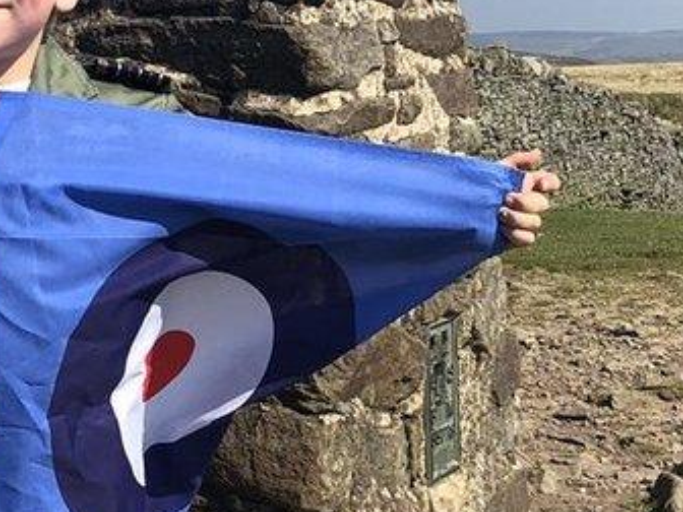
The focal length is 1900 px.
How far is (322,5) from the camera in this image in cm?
457

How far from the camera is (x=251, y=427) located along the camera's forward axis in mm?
4636

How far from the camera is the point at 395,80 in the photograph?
193 inches

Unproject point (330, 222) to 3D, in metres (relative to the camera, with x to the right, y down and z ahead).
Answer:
(-0.02, -0.06, 3.57)

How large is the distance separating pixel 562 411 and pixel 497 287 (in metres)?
4.59

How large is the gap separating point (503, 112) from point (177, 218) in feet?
67.0

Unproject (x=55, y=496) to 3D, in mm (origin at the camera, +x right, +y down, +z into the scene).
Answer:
(-490, 414, 3250)

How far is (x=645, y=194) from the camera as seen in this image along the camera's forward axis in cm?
2609

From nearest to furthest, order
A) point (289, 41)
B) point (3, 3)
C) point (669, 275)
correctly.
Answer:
point (3, 3) → point (289, 41) → point (669, 275)

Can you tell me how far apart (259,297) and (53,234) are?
0.49 m

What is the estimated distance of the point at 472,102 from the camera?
5.61 metres

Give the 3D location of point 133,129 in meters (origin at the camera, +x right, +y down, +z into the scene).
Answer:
(-0.37, -0.23, 3.36)

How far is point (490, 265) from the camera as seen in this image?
5.37 metres

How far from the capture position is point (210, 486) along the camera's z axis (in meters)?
4.70

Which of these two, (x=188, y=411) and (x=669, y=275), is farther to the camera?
(x=669, y=275)

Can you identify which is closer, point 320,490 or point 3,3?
point 3,3

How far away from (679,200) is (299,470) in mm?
23159

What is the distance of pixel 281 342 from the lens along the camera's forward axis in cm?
366

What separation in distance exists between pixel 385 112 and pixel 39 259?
1737 mm

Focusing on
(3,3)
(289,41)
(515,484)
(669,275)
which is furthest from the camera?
(669,275)

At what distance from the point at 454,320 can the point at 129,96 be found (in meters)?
1.74

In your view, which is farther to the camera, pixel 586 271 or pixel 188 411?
pixel 586 271

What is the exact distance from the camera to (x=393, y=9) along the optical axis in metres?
4.90
